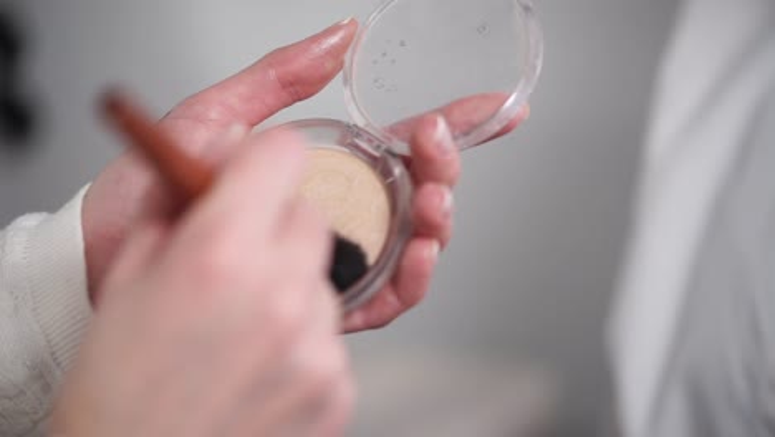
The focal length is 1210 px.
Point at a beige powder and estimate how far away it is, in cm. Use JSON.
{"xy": [348, 197], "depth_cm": 46.9}
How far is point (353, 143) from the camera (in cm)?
49.0
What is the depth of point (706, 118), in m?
0.54
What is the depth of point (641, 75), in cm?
62.1
